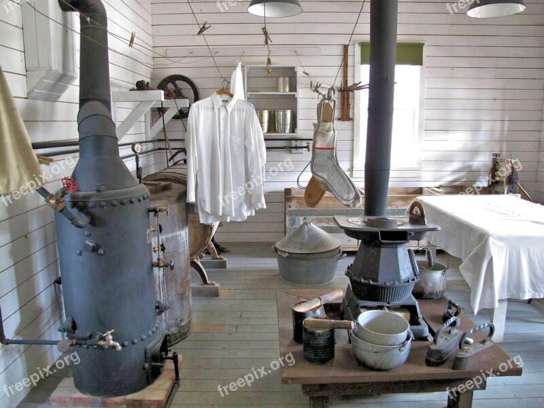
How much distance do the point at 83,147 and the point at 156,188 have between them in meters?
0.93

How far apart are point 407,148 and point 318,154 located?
8.19 feet

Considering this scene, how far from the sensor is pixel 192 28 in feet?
16.6

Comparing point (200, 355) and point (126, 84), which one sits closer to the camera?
point (200, 355)

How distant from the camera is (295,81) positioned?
5.07m

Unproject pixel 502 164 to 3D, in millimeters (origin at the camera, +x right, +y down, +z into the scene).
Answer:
(2759, -467, 5016)

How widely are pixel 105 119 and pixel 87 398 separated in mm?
1470

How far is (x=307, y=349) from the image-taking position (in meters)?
2.02

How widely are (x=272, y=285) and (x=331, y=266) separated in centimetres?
59

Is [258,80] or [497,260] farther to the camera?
[258,80]

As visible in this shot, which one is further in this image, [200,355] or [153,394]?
[200,355]

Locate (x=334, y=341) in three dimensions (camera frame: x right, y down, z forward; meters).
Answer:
(0.30, 0.66, 2.03)

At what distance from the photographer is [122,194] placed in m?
2.10

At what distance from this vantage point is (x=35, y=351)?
2482 mm

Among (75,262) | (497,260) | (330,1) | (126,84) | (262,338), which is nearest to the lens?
(75,262)

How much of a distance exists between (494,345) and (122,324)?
6.29 ft

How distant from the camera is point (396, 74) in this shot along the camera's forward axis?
208 inches

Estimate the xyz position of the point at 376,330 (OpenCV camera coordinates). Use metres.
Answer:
(0.53, 0.64, 2.13)

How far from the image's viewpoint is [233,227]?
543 centimetres

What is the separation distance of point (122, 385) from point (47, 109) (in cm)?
170

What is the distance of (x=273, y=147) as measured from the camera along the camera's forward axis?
5262mm

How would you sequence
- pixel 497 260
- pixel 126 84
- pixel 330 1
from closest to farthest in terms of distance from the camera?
1. pixel 497 260
2. pixel 126 84
3. pixel 330 1

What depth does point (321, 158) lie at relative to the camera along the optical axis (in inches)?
132
